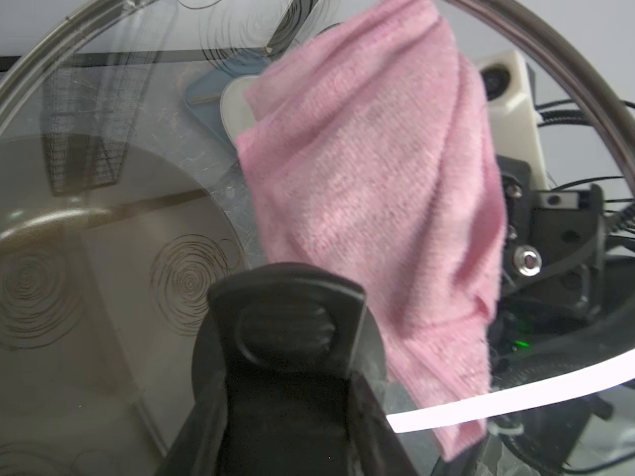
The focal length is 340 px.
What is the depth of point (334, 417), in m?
0.083
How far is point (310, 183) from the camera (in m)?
0.146
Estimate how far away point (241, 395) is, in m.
0.086
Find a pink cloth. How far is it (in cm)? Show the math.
Pixel: (367, 148)
Opposite edges: (261, 239), (499, 175)
Span in the image = sqrt((499 - 261)^2 + (239 - 175)^2) = 246 px
Real span: about 10.9 cm
Depth = focal length * real span / span in the image = 340 * 10.9 / 246 = 15.1 cm
